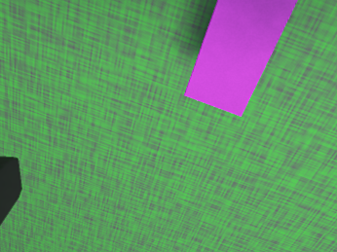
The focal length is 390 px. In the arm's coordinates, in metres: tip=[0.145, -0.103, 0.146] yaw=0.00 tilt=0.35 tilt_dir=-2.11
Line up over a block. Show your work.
Block: at (247, 19)
Going straight down, the gripper lands at: (246, 20)
Error right in the image ≈ 0.001 m
Error up in the image ≈ 0.000 m
Image right, in the arm's axes = (cos(yaw), sin(yaw)) = (cos(0.00), sin(0.00)) = (1.000, 0.000)
Image up, in the arm's axes = (-sin(yaw), cos(yaw)) = (0.000, 1.000)
Move = error right * image right + error up * image up = 0.001 * (1.000, 0.000) + 0.000 * (0.000, 1.000) = (0.001, 0.000) m
New position = tip + move = (0.145, -0.103) + (0.001, 0.000) = (0.146, -0.103) m
Distance to move = sqrt(0.001^2 + 0.000^2) = 0.001 m
Lined up to begin with (within 0.02 m)? 0.001 < 0.02, so yes
